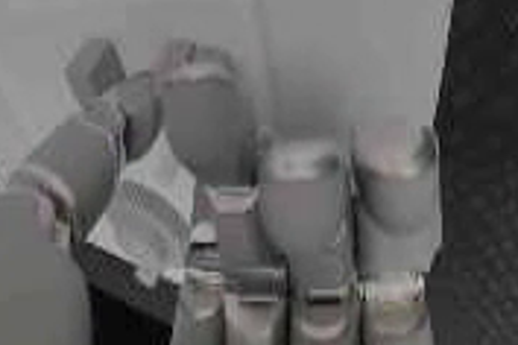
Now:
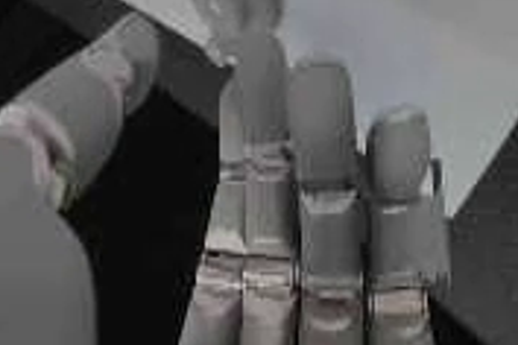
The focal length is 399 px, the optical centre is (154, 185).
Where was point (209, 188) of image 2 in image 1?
out of view
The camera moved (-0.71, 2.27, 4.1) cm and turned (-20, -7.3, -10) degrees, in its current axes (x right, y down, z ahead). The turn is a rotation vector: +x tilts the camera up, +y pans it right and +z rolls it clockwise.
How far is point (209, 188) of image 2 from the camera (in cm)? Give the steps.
Same point in image 1: out of view, so can't triangulate
Estimated depth ≈ 75.5 cm
